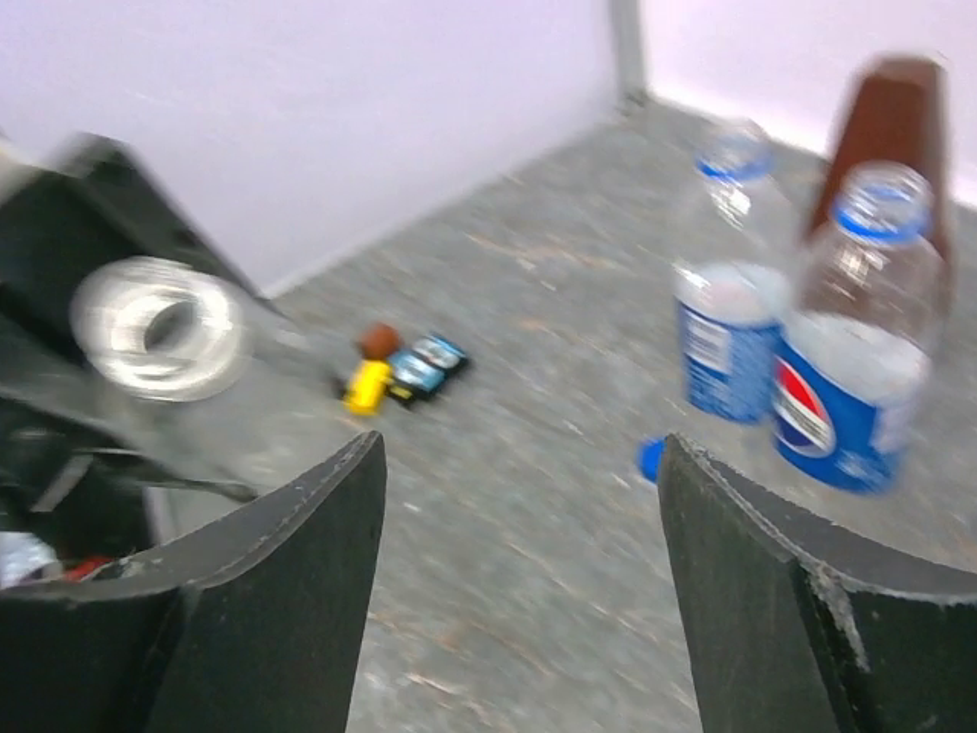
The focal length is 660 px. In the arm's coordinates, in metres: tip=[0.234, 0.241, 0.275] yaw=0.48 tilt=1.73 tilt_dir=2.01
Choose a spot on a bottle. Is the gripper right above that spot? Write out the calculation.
Bottle: at (863, 321)
Where the gripper would land: below the image
Gap right in the image ≈ 0.124 m
Gap up in the image ≈ 0.111 m
Image right, in the arm's axes = (cos(yaw), sin(yaw)) = (cos(0.48), sin(0.48)) = (0.887, 0.462)
Image up, in the arm's axes = (-sin(yaw), cos(yaw)) = (-0.462, 0.887)
Move = gap right × image right + gap up × image up = 0.124 × (0.887, 0.462) + 0.111 × (-0.462, 0.887) = (0.059, 0.156) m
Goal = tip + move = (0.234, 0.241) + (0.059, 0.156) = (0.293, 0.397) m
Length of the move = √(0.059² + 0.156²) = 0.167 m
Lined up (within 0.02 m)? 0.167 ≥ 0.02, so no
